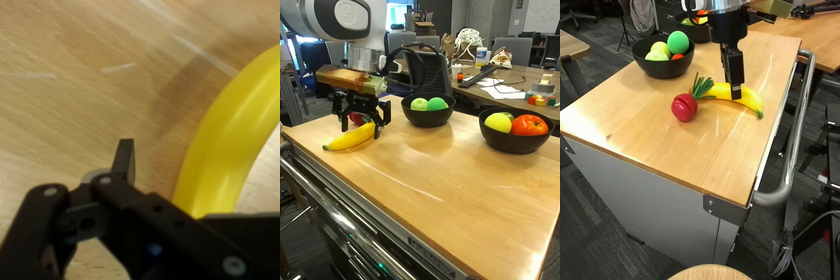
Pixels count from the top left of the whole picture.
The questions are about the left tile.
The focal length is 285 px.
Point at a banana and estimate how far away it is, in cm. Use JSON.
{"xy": [232, 136], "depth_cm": 12.8}
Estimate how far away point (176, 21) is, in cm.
15.4
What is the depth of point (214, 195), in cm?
13.8
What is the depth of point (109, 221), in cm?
10.6
